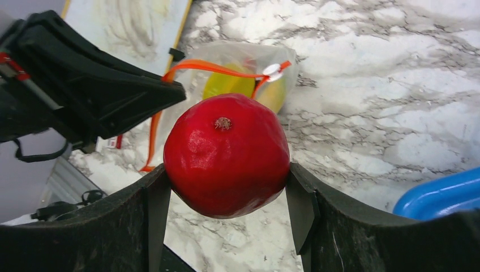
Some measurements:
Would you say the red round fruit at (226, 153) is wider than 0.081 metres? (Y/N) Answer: N
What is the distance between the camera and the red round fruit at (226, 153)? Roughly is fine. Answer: Roughly 0.11 metres from the viewpoint.
